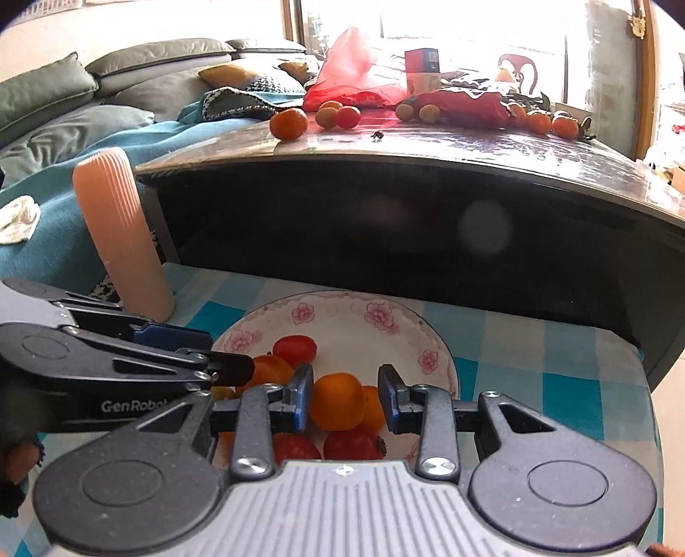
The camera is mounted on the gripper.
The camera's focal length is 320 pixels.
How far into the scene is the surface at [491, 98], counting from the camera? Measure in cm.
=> around 31.0 centimetres
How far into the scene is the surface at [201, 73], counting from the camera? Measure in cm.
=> around 96.9 centimetres
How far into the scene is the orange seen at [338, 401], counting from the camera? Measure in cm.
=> around 16.8 centimetres
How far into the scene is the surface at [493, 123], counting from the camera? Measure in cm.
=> around 32.9 centimetres
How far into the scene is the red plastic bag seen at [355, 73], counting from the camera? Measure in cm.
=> around 54.6 centimetres
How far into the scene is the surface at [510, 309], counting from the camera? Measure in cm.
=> around 25.8 centimetres
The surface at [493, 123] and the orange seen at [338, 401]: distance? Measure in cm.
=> around 37.4 centimetres
